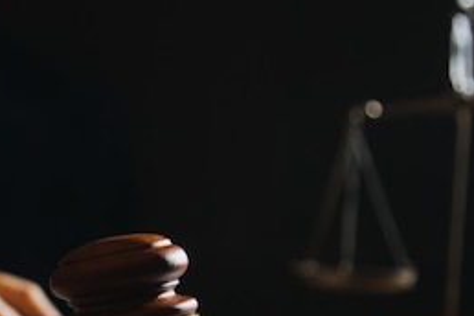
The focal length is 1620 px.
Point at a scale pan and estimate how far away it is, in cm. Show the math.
Position in the image: (357, 278)
Endpoints: (296, 272), (416, 282)
Size in pixels = √((416 − 296)² + (282 − 272)²) = 120 px
True size ≈ 6.7 cm
Distance from the camera = focal length × true size ÷ size in pixels = 1620 × 6.7 ÷ 120 = 90.5 cm
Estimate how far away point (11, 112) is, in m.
1.20
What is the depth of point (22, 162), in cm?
119.6
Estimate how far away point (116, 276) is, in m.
0.52
